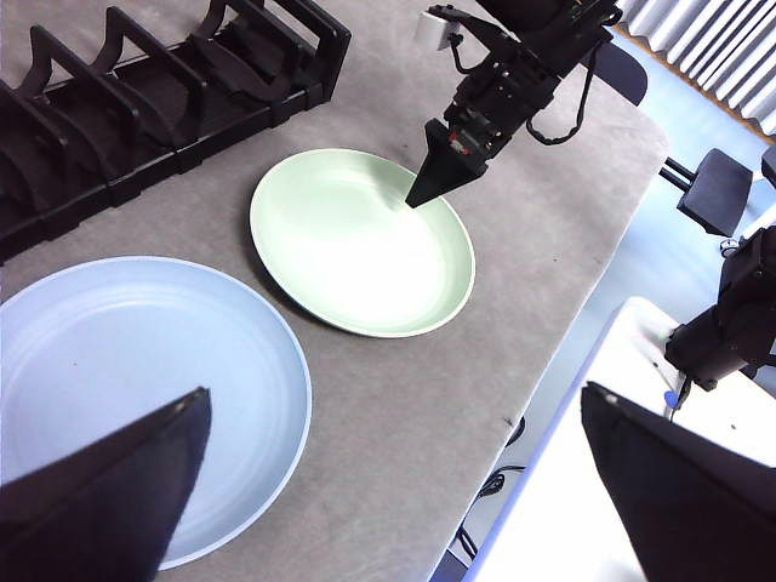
1. remaining gripper advance to the green plate at (x=359, y=243)?
36 cm
2. Looking at this frame, should the TCP go left to align with the rack at (x=146, y=97)?
yes
3. In the wrist image, what vertical offset does the rack at (x=146, y=97) have from the end effector's pointing axis?
up: 6 cm
4. Guess how far the rack at (x=146, y=97) is from the lens.
48 cm
5. Is the gripper going to be short of the blue plate at (x=133, y=388) even after moving 10 cm in the direction it points?
yes
6. Work out how far left or right the blue plate at (x=133, y=388) is from the claw.
left: 17 cm
